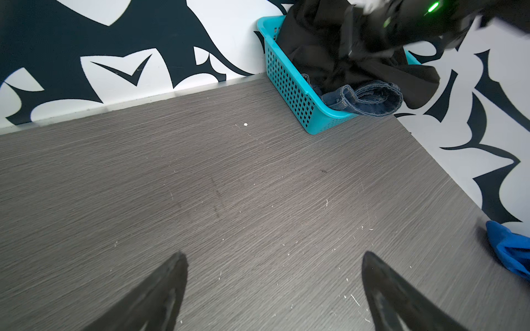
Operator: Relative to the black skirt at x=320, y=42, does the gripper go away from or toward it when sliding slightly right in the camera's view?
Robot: Toward.
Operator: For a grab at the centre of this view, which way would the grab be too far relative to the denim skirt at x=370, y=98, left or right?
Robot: Left.
